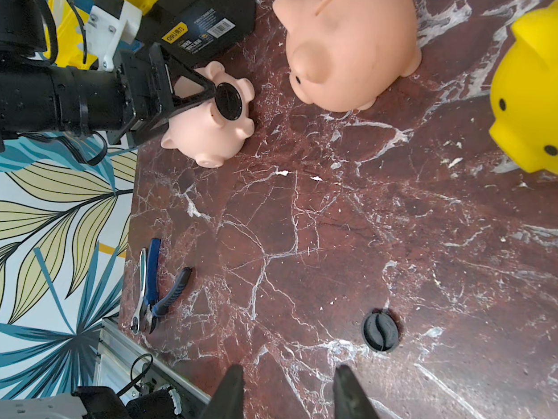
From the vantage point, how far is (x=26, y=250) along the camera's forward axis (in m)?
0.585

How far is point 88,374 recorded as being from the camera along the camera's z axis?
0.684 metres

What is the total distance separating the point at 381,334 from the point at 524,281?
0.123m

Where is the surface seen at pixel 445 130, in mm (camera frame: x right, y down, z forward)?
(150, -66, 268)

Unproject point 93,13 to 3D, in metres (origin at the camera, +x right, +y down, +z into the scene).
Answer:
(-0.194, -0.192, 0.320)

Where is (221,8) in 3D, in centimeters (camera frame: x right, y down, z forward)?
(-7.5, -24.6, 39.8)

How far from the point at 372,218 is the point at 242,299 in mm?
210

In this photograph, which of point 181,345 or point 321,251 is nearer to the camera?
point 321,251

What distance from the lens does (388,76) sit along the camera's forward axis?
9.89 inches

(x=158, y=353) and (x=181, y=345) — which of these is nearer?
(x=181, y=345)

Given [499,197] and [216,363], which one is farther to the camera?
[216,363]

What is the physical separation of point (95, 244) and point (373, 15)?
2.245 feet

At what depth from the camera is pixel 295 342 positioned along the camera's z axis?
35.2 centimetres

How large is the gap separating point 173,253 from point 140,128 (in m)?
0.263

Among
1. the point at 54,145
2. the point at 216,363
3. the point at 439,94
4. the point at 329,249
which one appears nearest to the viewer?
the point at 439,94

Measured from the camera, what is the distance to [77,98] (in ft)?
0.942

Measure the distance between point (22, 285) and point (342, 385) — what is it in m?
0.717

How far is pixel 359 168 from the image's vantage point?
0.319 m

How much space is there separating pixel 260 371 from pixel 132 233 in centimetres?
41.0

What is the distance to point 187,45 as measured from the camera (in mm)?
471

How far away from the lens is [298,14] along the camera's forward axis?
0.830 feet

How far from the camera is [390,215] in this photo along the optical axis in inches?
11.54

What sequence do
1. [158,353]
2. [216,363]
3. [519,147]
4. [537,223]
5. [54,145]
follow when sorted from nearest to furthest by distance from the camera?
1. [519,147]
2. [537,223]
3. [216,363]
4. [158,353]
5. [54,145]
